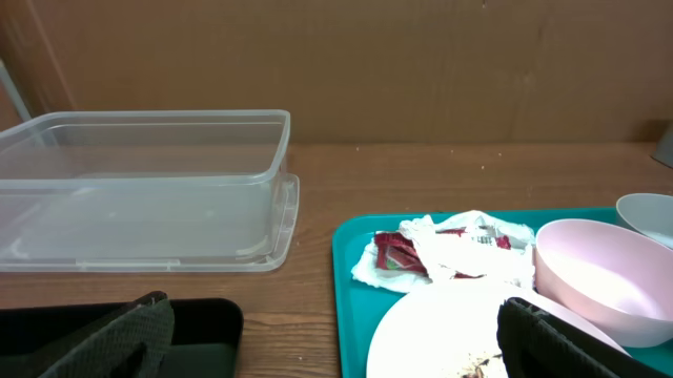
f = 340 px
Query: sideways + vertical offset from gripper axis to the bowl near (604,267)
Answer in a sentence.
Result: The sideways and vertical offset from the gripper's axis to the bowl near (604,267) is 25 cm to the right and 14 cm down.
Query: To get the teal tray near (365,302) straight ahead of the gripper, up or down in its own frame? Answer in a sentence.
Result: For pointing at the teal tray near (365,302), the required vertical shift in the gripper frame is down.
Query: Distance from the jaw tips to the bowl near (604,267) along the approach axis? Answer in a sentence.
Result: For the fingertips to be even with the bowl near (604,267), the arm must advance 19 cm.
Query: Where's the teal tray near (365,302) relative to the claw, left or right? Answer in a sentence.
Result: Measured against the claw, the teal tray lies right.
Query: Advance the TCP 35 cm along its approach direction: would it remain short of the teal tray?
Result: no
